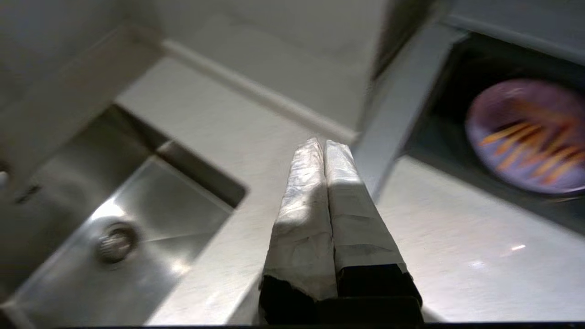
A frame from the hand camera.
* **Euclidean distance the sink at pixel (137, 219) to the surface at (143, 251):** 8.3 centimeters
* **farther from lens, the sink at pixel (137, 219) or the surface at (531, 254):** the sink at pixel (137, 219)
* **distance between the surface at (285, 101) and the surface at (438, 126):** 25.3 centimeters
* **distance camera to the surface at (54, 227):** 66.9 centimeters
* **nearer the camera, the surface at (143, 251) or the surface at (285, 101):** the surface at (285, 101)
